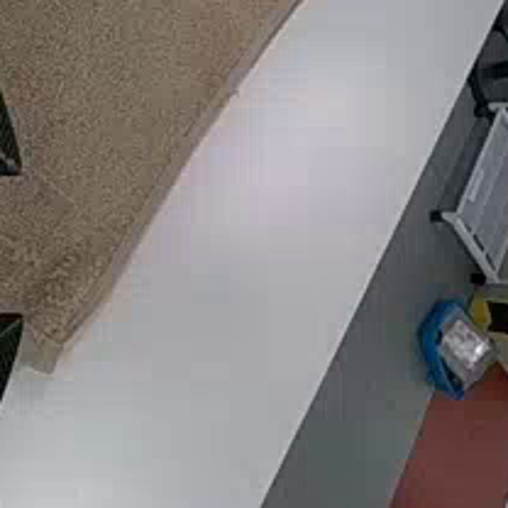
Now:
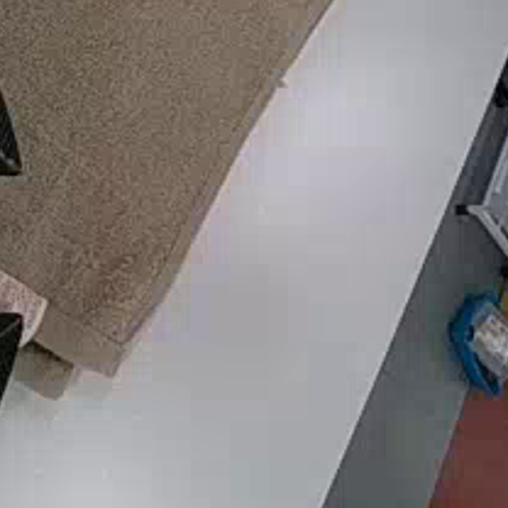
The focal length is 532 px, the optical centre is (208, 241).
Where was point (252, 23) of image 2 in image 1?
[209, 29]
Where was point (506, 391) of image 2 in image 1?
[470, 396]
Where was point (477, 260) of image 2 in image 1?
[448, 265]
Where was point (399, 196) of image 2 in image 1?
[352, 205]
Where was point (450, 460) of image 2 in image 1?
[413, 460]
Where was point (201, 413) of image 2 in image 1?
[141, 412]
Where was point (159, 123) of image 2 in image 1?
[109, 125]
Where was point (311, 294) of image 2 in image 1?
[258, 298]
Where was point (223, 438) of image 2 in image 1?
[162, 436]
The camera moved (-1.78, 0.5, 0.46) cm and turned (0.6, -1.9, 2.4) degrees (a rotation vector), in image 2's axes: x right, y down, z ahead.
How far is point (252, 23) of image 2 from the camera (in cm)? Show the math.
Match in image 1: (209, 29)
Lens distortion: small
With the camera's turn undone = (209, 29) rotated by (-0.6, 1.9, -2.4) degrees = (218, 35)
Shift in x = 218 - 252 = -34 px
Pixels from centre = 218 - 208 = 10 px
Depth = (focal length * move right - pixels from centre * move ahead) / shift = (532 * (-1.78) - 10 * 0.46) / (-34) = (-946.96 - 4.6) / (-34) = -951.56 / (-34) = 28.0 cm
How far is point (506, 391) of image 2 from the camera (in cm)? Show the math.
Match in image 1: (470, 396)
Lens distortion: small
With the camera's turn undone = (470, 396) rotated by (-0.6, 1.9, -2.4) degrees = (500, 393)
Shift in x = 500 - 506 = -6 px, too small to triangulate
Depth ~ 202.6 cm
